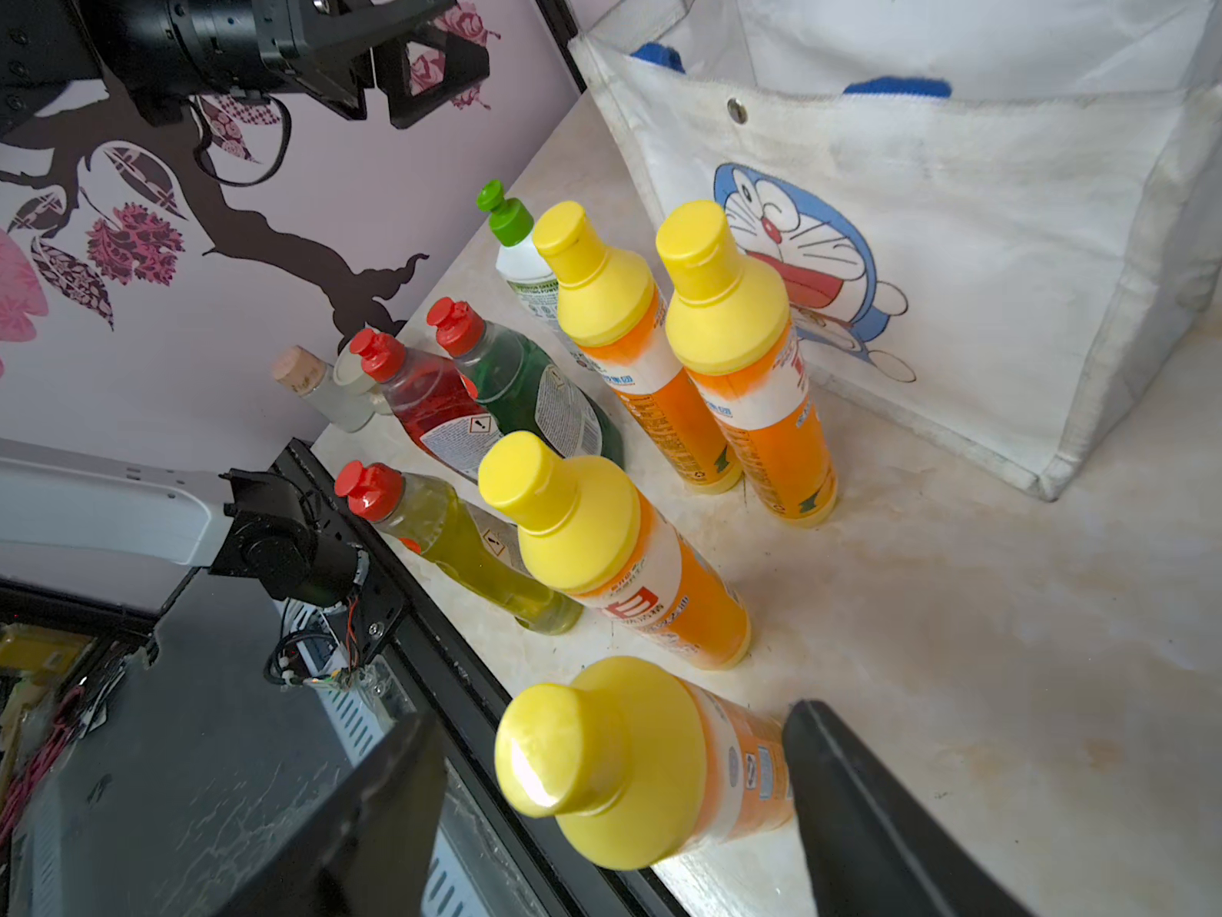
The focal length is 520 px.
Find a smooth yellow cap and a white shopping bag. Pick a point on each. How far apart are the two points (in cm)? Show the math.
Smooth yellow cap: pixel (728, 321), depth ≈ 20.8 cm
White shopping bag: pixel (989, 235), depth ≈ 20.5 cm
Offset in the image plane ≈ 10.8 cm
Depth offset = 20.8 − 20.5 = 0.3 cm
Total distance = √(offset in the image plane² + depth offset²) = √(10.8² + 0.3²) = 10.8 cm
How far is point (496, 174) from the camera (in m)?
0.845
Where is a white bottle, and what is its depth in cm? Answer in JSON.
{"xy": [523, 267], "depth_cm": 41.0}
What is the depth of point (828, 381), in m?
0.405
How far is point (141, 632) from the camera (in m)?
0.695
